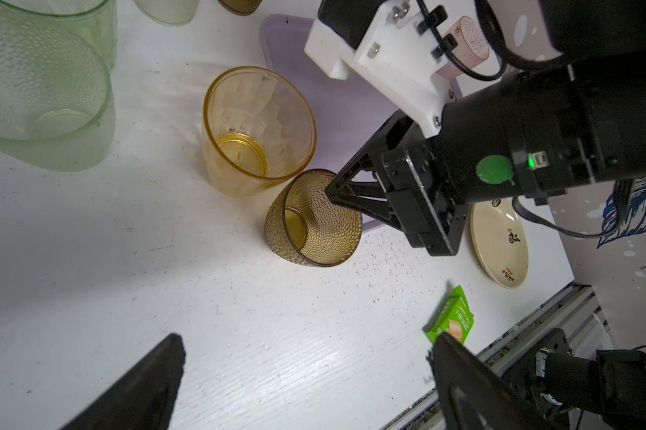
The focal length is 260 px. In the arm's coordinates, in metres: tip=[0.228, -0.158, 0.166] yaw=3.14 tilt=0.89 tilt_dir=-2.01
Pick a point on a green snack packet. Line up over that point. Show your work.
Green snack packet: at (453, 322)
Going straight down, the gripper lands at: (219, 313)
Error right in the image ≈ 0.286 m
Error up in the image ≈ -0.022 m
Image right, in the arm's axes = (cos(yaw), sin(yaw)) = (cos(3.14), sin(3.14)) = (-1.000, 0.002)
Image up, in the arm's axes = (-sin(yaw), cos(yaw)) = (-0.002, -1.000)
Move = error right × image right + error up × image up = 0.286 × (-1.000, 0.002) + (-0.022) × (-0.002, -1.000) = (-0.286, 0.023) m
New position = tip + move = (0.228, -0.158) + (-0.286, 0.023) = (-0.058, -0.135) m
Distance to move = √((-0.286)² + 0.023²) = 0.287 m
Already lined up (within 0.02 m)? 0.287 ≥ 0.02, so no
